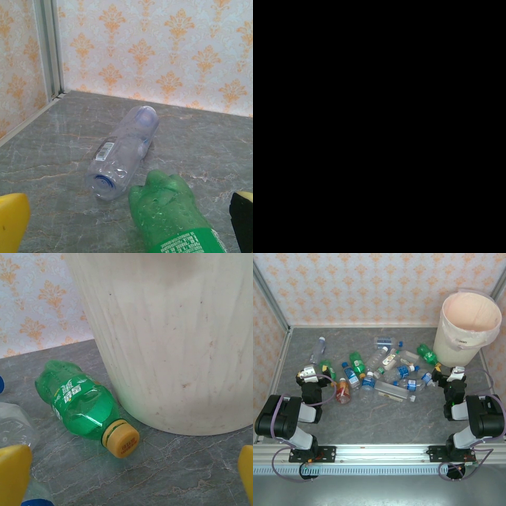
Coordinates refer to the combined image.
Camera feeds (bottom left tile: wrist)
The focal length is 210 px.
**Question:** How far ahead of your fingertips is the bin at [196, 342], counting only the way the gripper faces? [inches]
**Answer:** The bin at [196, 342] is 2.7 inches ahead.

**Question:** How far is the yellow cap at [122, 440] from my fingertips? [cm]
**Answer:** It measures 8.7 centimeters.

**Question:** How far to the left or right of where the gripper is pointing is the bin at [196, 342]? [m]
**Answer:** Maybe 0.041 meters right.

